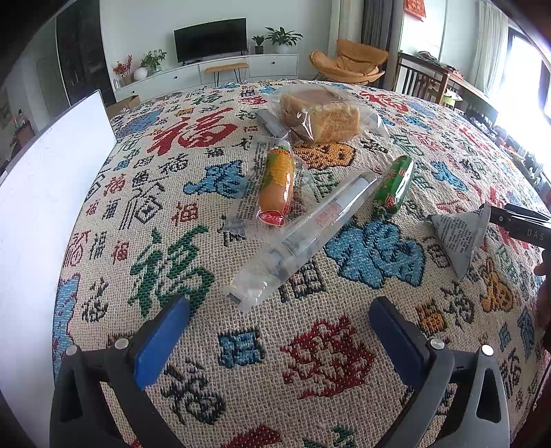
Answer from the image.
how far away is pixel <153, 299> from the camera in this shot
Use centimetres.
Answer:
11.0
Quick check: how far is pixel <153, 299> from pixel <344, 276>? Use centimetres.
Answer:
11.8
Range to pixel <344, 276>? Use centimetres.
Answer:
12.2
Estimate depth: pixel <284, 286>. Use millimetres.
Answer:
118
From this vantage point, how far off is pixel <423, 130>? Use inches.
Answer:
11.1
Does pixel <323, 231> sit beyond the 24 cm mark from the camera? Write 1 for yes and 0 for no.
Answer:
0
